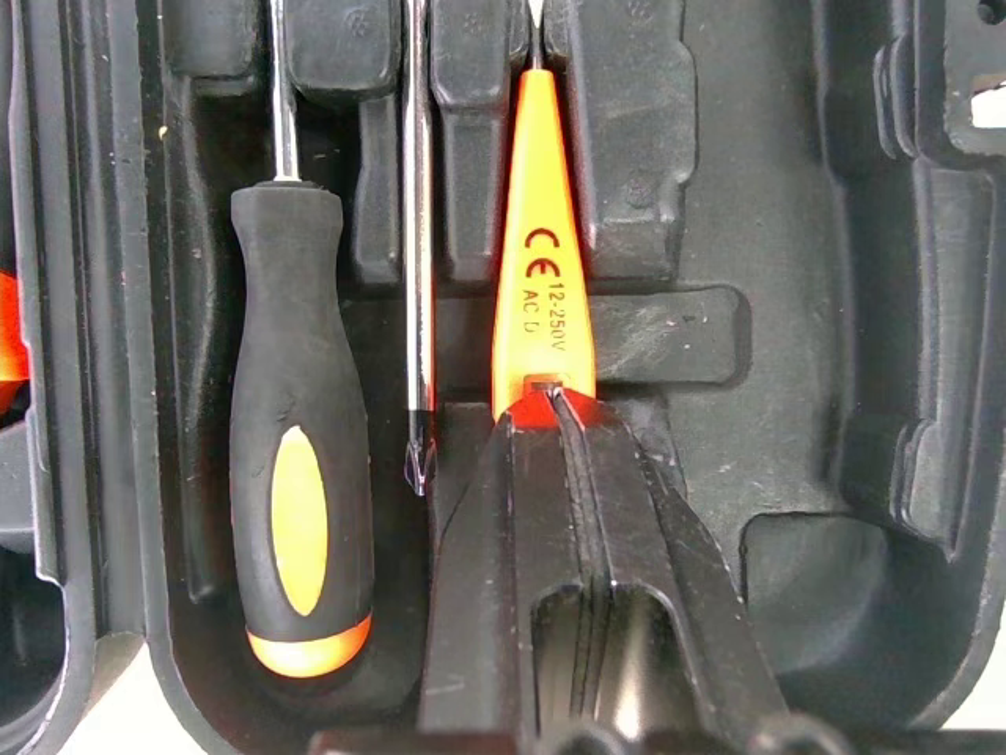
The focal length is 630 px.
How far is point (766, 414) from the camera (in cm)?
11.7
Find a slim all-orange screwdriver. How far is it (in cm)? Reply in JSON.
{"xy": [536, 250], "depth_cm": 9.9}
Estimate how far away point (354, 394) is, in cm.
10.1
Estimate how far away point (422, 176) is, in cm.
10.0
